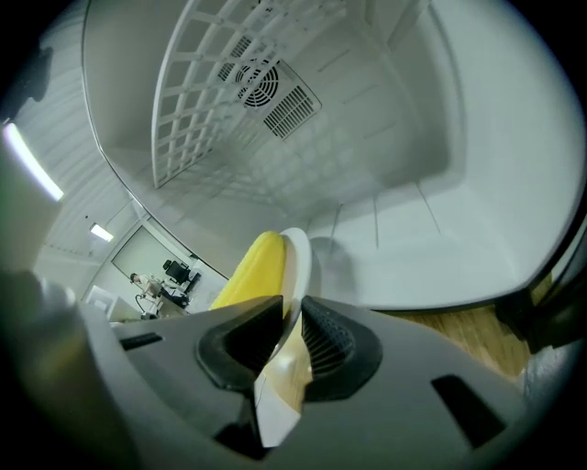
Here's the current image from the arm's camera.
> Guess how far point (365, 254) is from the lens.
It's about 14.1 centimeters away.
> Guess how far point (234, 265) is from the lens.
It's about 25.8 centimeters away.
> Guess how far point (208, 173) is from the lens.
It's about 25.5 centimeters away.
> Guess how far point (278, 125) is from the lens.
It's about 20.9 centimeters away.
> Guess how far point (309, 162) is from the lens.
It's about 24.3 centimeters away.
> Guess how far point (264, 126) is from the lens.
It's about 21.7 centimeters away.
